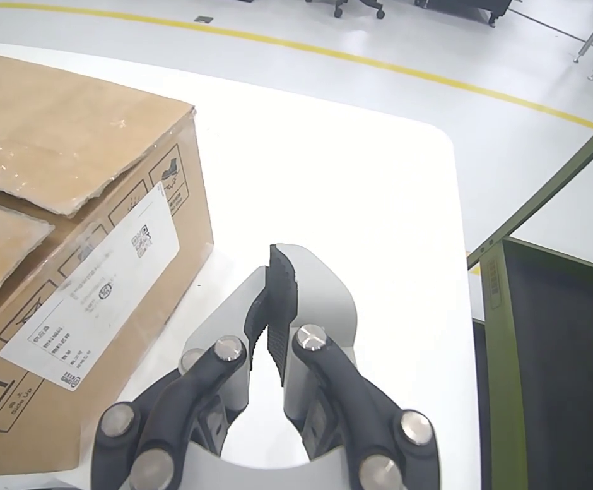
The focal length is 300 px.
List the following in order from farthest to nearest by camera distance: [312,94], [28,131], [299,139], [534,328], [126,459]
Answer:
[312,94], [534,328], [299,139], [28,131], [126,459]

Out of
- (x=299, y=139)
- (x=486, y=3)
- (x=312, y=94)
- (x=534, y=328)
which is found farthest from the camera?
(x=486, y=3)

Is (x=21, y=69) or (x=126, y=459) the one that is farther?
(x=21, y=69)

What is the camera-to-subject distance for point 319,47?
2.13m

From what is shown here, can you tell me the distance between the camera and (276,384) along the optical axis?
26.0 centimetres

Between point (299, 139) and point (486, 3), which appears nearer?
point (299, 139)

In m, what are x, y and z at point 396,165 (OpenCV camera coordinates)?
(0.142, -0.113, 0.463)

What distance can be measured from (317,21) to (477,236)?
2.05 meters

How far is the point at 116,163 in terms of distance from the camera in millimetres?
162

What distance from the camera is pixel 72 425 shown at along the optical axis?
179 mm

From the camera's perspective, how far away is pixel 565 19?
338.3 centimetres

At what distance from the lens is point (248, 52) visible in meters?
1.96

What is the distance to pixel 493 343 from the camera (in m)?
0.53

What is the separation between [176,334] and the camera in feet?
0.90

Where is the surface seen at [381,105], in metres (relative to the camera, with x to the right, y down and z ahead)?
(0.469, -0.783, 1.808)

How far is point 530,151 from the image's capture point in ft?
5.78

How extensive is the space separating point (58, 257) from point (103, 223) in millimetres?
30

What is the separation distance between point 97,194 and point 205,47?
2210mm

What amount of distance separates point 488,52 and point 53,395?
10.769 ft

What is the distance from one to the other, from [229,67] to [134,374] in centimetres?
196.8

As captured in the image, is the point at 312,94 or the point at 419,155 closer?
the point at 419,155

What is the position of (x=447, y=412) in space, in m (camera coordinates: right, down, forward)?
(0.136, 0.152, 0.266)

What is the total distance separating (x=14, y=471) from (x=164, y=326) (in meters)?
0.15
